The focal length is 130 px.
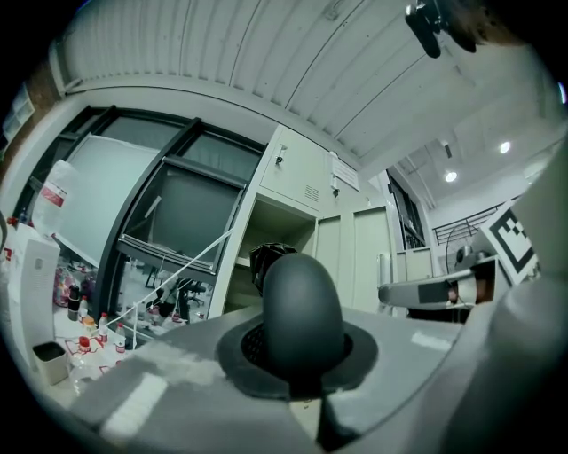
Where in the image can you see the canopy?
[267,262]

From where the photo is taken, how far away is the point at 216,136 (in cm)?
134.9

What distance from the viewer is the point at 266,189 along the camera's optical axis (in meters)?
0.436

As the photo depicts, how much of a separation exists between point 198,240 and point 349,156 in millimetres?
1860

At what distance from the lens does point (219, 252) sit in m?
0.968

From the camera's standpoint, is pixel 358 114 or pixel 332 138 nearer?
pixel 358 114

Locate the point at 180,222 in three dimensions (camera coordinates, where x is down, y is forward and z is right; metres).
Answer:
(-0.057, 0.933, -0.869)

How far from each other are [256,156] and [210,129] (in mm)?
669

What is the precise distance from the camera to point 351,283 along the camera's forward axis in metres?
0.319

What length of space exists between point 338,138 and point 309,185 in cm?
144.8

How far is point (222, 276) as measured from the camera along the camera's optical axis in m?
0.304

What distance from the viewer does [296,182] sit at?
504mm

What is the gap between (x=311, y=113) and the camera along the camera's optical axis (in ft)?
4.041

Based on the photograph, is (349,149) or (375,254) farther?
(349,149)

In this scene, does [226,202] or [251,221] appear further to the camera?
[226,202]

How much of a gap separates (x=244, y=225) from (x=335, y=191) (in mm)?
422

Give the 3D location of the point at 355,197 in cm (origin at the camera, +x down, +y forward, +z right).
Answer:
(-17.1, 66.0, 36.9)

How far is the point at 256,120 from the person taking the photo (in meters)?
1.182
